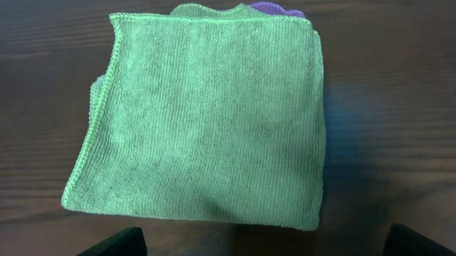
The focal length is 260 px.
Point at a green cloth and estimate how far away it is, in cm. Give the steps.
Pixel: (205, 144)
Opposite edges: (90, 102), (323, 121)
Span in pixels = √((323 - 90)² + (121 - 102)²) = 234 px
True span ≈ 15.1 cm
Distance = focal length × true span / span in pixels = 260 × 15.1 / 234 = 16.8 cm
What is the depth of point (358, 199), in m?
0.17
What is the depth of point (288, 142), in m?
0.15
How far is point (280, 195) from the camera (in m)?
0.15
